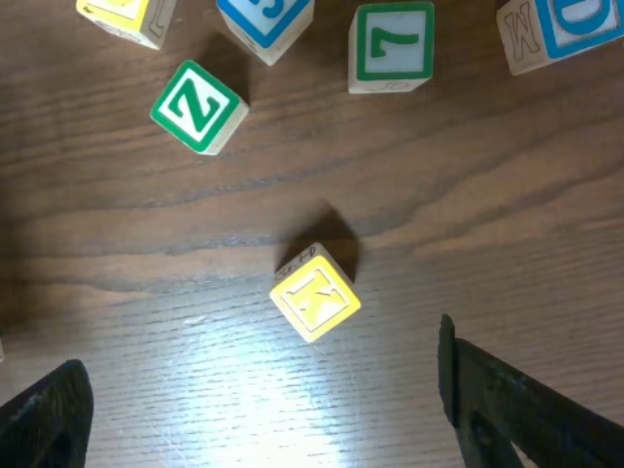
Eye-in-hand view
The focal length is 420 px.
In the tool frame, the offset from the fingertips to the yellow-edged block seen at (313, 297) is 2.6cm to the right, 3.2cm down and 8.6cm forward.
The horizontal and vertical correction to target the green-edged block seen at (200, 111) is 2.3cm to the left and 4.4cm up.
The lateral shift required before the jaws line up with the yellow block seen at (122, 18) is 5.6cm to the left.
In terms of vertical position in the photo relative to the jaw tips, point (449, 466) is further down.
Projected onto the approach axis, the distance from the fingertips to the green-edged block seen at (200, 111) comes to 11.2cm.
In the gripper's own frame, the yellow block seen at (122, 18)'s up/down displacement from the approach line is 8.0cm up.
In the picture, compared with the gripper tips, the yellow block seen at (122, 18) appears higher.
